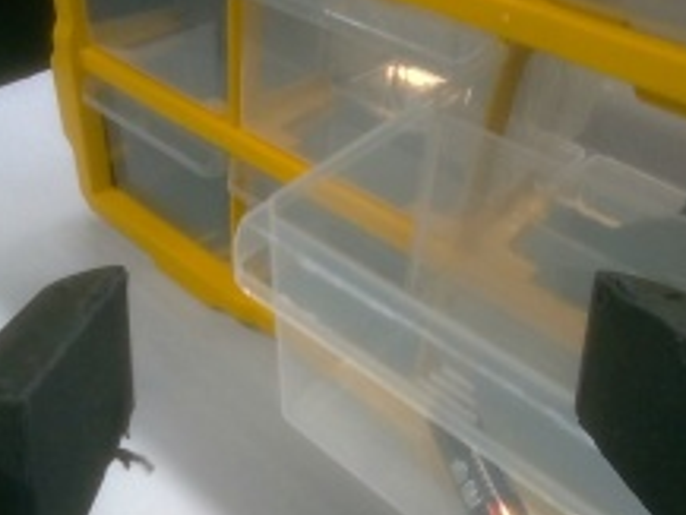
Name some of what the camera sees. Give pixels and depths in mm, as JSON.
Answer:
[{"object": "small battery", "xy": [485, 503], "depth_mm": 157}]

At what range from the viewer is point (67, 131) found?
0.407 m

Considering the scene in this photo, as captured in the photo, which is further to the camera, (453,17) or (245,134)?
(245,134)

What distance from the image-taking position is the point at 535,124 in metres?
0.232

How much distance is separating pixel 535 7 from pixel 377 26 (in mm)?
53

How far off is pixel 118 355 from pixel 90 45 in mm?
322

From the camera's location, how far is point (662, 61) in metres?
0.186

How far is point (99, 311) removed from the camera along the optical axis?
0.086 metres

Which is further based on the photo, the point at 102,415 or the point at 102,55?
the point at 102,55

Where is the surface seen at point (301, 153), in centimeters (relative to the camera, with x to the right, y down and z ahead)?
(-1.8, -4.5, 30.0)

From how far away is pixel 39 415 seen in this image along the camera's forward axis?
68 mm

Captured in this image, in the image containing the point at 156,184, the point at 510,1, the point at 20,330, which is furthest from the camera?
the point at 156,184

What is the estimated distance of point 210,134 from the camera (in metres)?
0.326

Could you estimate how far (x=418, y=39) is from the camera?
225 mm

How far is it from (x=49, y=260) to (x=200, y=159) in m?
0.139

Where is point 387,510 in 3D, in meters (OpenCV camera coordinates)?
(0.019, 0.113, 0.308)

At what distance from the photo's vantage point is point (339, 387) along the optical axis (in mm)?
175

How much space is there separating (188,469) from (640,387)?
0.261 metres
